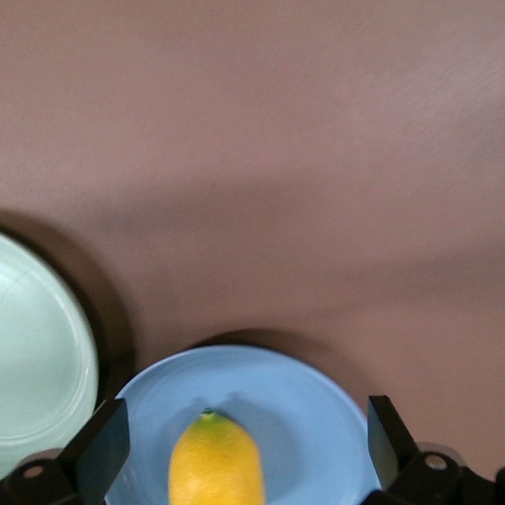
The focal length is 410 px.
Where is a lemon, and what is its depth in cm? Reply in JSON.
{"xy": [217, 461], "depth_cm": 25.1}
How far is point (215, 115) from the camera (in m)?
0.25
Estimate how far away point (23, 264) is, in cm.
26.8
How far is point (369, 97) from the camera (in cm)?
23.9
